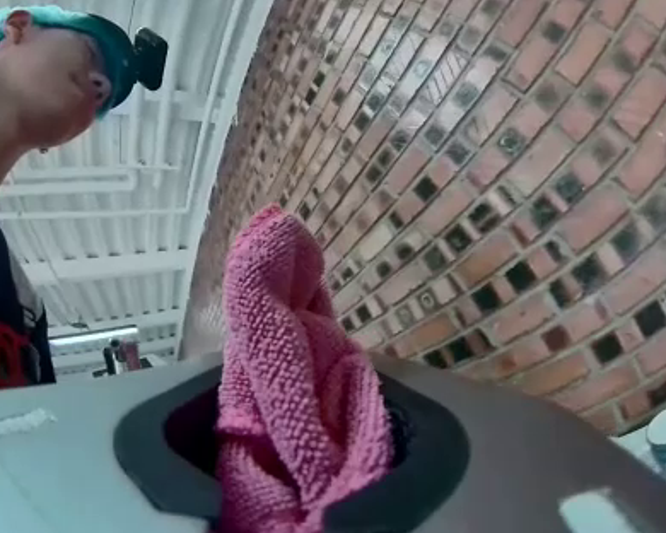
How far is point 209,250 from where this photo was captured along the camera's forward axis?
1.814 metres

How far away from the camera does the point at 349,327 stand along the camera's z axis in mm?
777

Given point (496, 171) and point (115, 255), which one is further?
point (115, 255)

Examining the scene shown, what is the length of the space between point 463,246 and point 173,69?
4.920ft

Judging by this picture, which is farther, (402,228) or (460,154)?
(402,228)

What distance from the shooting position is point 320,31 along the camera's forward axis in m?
0.625

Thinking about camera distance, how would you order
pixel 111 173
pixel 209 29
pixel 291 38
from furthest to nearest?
pixel 111 173 > pixel 209 29 > pixel 291 38

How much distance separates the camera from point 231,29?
805mm

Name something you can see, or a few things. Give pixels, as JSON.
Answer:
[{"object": "pink cloth", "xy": [289, 397]}]

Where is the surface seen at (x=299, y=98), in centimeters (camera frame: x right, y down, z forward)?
(-10.5, -57.7, 76.6)

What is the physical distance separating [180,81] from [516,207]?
187.0cm

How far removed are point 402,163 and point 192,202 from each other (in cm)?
169.3

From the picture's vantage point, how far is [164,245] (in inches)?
99.73

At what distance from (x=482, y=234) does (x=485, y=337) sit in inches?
7.86

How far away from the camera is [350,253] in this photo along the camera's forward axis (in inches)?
28.42

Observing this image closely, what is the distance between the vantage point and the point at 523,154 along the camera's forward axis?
1.217ft

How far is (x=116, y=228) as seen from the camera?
1.959m

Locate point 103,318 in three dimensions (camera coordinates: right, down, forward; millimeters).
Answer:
(-3477, 959, 3128)
